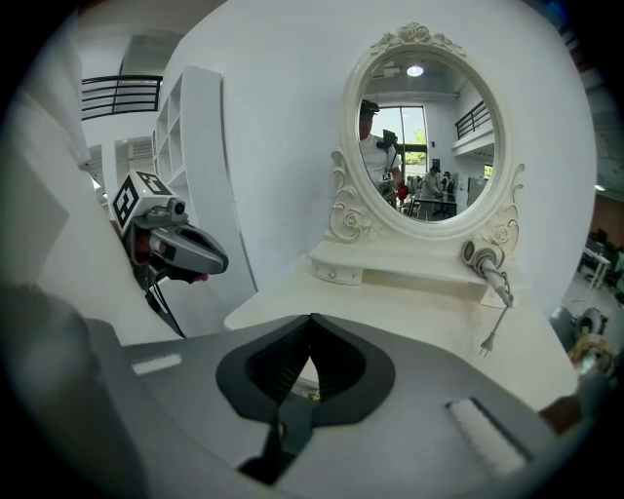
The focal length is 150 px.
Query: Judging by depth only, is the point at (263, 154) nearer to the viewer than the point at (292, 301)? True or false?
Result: false
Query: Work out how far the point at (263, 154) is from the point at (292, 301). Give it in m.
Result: 0.676 m
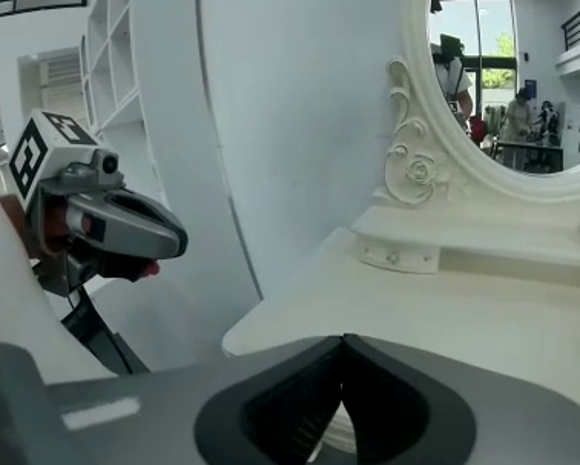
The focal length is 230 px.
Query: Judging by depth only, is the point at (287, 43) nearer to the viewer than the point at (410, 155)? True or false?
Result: false
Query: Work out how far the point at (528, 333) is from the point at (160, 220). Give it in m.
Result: 0.518 m
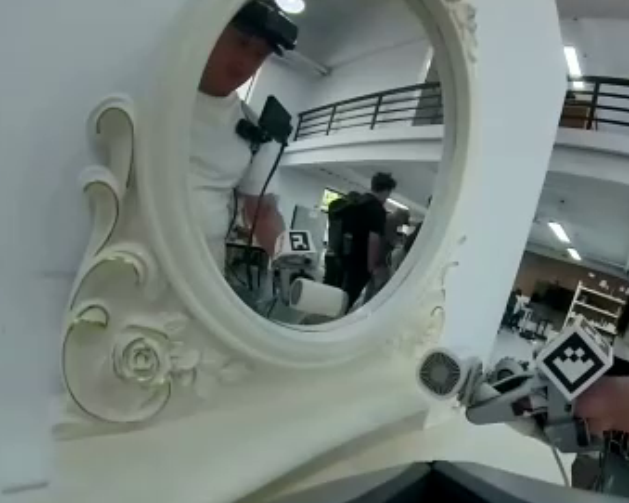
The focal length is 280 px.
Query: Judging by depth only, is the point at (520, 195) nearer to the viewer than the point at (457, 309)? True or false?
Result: false
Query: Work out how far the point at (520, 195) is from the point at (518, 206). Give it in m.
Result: 0.040 m
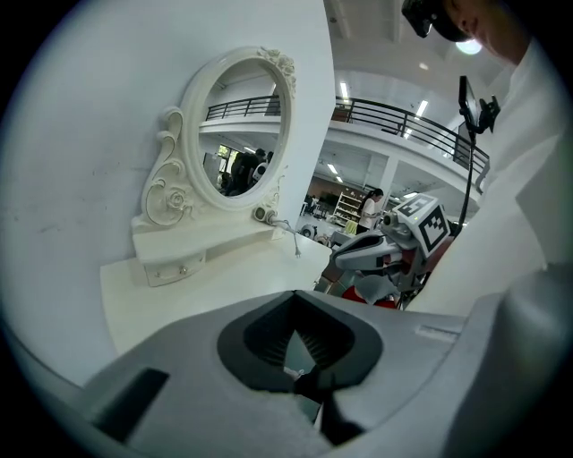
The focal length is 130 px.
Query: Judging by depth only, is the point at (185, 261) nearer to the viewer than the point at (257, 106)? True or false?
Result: true
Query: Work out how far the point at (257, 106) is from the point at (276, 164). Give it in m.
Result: 4.297 m
